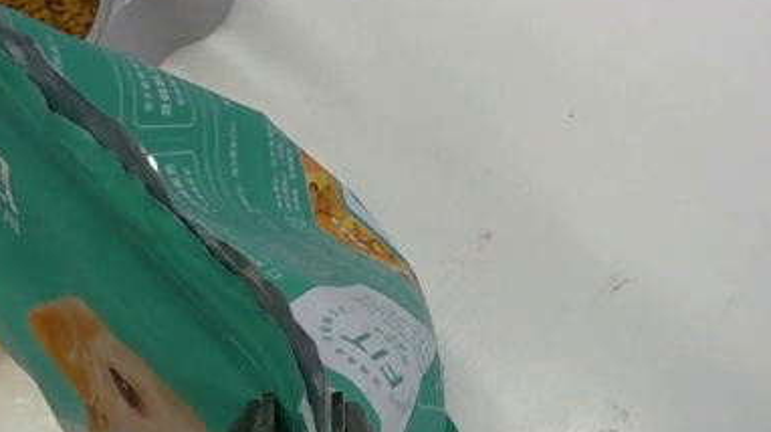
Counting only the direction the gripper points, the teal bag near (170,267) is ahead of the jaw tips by 2.3 centimeters.
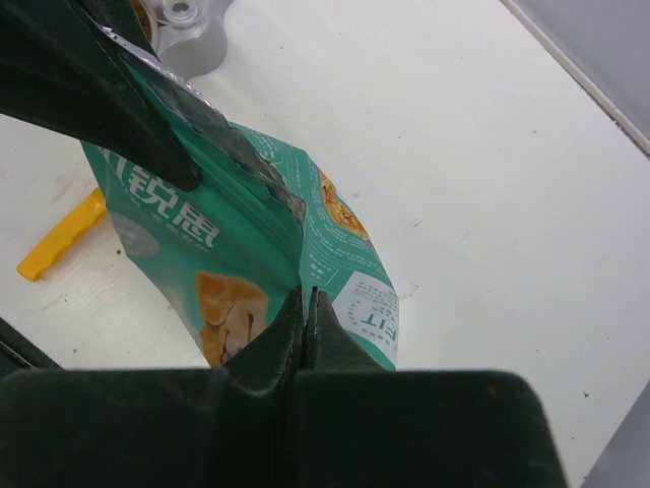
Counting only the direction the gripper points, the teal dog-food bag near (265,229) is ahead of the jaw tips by 1.9 centimeters.
